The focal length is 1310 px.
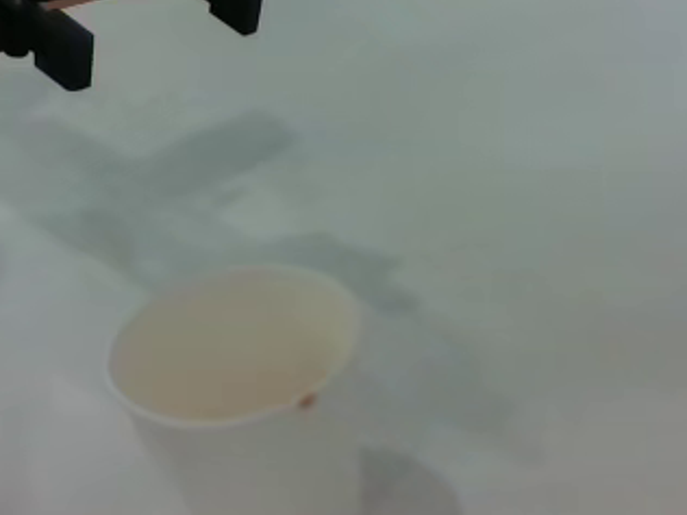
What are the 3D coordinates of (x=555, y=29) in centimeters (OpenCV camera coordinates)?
(11.9, -12.8, 73.5)

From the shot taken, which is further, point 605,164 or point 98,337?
point 605,164

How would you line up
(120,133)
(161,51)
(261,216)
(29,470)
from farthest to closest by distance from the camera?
(161,51) > (120,133) > (261,216) > (29,470)

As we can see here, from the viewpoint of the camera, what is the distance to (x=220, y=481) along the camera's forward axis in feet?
1.18

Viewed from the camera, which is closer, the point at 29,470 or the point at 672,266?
the point at 29,470

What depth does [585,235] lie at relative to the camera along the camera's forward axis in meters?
0.55

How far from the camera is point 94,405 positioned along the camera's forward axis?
49.4cm

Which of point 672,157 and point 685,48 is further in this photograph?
point 685,48

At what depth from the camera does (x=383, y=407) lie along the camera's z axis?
472 mm

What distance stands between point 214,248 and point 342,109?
0.14 m

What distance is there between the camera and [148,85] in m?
0.73

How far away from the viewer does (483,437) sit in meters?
0.45

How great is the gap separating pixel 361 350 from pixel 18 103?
1.051 feet

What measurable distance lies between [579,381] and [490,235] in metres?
0.11

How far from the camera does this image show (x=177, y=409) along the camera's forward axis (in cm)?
39.1

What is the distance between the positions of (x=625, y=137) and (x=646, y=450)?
22.0 centimetres

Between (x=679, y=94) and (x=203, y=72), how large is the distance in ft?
0.86

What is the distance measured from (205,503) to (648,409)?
0.557 feet

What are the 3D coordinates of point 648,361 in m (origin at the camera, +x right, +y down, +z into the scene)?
(0.110, 0.038, 0.478)

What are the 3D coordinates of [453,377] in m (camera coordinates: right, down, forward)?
(0.040, 0.044, 0.484)

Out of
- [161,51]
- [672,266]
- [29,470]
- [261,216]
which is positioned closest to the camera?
[29,470]

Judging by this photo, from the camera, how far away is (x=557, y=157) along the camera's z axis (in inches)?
24.10

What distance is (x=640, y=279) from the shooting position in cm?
52.3
